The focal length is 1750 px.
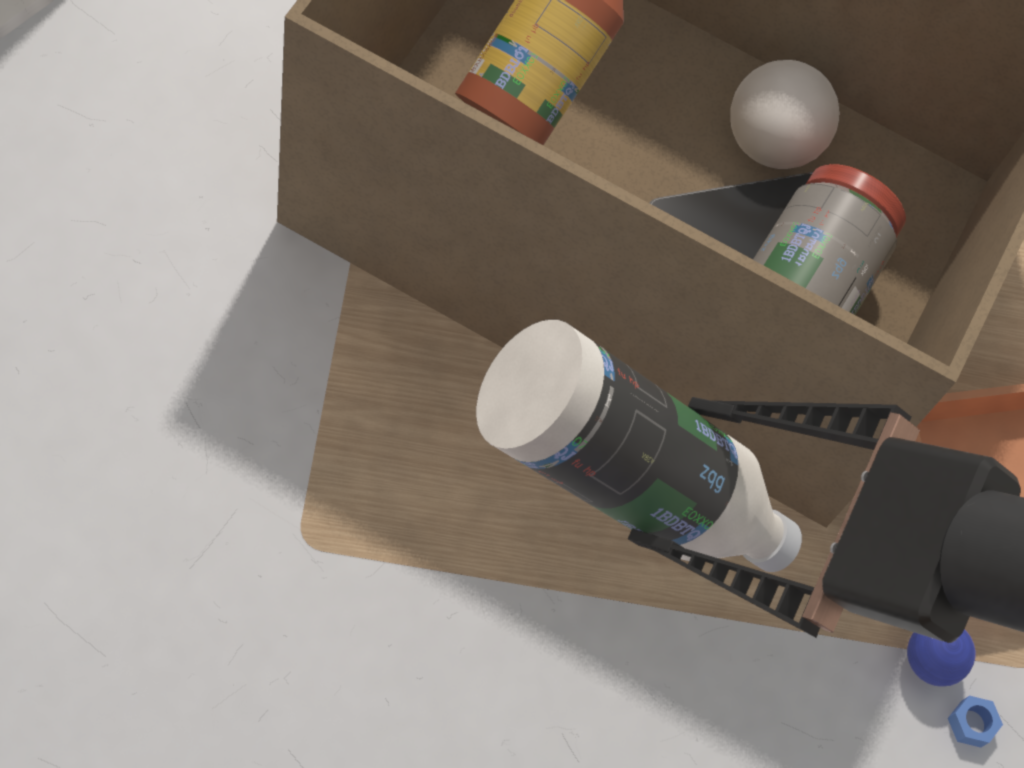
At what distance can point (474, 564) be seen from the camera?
3.445 feet

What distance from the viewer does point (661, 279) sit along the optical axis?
955 millimetres

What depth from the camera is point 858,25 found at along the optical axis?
1155 millimetres

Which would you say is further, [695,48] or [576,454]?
[695,48]

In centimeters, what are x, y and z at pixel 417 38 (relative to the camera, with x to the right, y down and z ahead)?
(-6.4, -23.6, 119.3)

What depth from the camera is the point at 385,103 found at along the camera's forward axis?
94.9cm

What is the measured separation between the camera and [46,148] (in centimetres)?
112.7

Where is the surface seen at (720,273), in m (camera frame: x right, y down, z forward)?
(0.110, -0.058, 0.921)

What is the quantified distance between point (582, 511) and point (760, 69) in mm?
322

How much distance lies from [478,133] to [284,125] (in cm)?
15.0

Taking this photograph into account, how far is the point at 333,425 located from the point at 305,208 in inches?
5.42

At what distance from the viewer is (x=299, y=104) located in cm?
99.5

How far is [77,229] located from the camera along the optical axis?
3.628 ft

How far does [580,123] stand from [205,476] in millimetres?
355

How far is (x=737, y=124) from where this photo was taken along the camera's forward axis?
115.9 cm

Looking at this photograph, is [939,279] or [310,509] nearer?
[310,509]

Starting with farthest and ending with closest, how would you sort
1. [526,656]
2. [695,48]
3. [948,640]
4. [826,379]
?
[695,48], [526,656], [826,379], [948,640]
